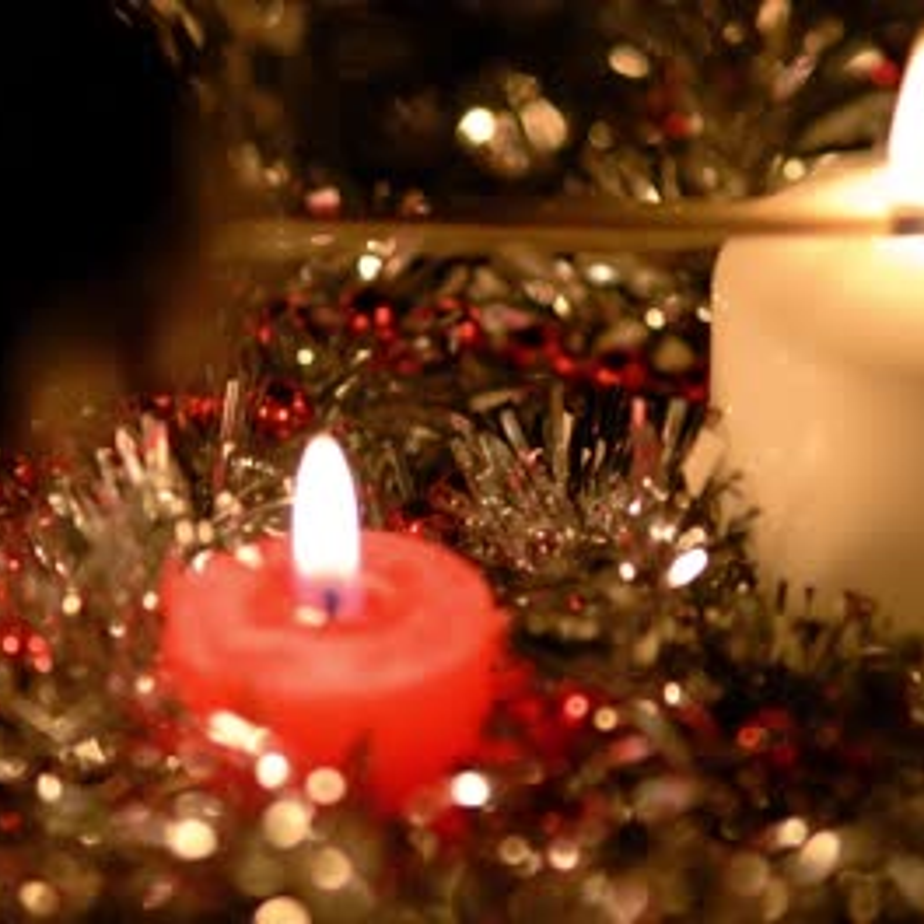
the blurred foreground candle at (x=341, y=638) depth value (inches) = 18.5
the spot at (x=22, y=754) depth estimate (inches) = 18.7
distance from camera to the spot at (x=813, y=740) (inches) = 18.8
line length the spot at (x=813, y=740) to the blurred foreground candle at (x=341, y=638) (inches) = 2.5
